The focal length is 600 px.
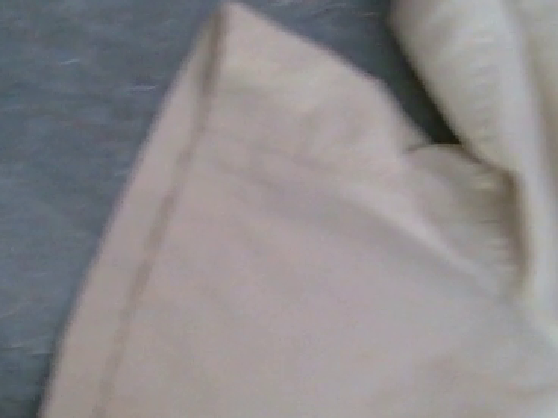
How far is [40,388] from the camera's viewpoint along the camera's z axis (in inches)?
6.99

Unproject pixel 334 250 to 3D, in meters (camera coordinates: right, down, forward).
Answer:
(0.022, 0.017, 0.240)

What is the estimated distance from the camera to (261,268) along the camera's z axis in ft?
0.730

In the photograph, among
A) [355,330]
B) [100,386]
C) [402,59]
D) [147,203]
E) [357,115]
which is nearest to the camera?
[100,386]

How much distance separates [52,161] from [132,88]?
0.132 ft

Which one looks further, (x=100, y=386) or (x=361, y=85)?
(x=361, y=85)

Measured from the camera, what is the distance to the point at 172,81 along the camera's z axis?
223mm

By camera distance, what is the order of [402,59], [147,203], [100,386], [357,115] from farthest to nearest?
[402,59]
[357,115]
[147,203]
[100,386]

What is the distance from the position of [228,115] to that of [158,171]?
37 mm

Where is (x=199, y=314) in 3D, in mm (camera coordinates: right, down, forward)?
(-28, 37, 207)

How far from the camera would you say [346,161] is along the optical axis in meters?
0.252

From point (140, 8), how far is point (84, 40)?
2.6 cm

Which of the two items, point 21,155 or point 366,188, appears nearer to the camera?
point 21,155

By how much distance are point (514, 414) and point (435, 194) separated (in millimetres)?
105

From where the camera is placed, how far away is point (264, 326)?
0.715 feet

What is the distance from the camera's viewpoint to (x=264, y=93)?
240 mm

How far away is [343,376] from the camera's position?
0.229 meters

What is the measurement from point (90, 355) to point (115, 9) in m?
0.123

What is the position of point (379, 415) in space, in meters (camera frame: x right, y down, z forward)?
(0.040, 0.082, 0.233)

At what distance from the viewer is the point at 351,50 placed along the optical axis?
267 mm

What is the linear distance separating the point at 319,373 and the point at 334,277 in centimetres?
3.8

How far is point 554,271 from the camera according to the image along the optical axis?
0.977 ft

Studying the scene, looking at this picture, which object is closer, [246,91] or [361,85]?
[246,91]
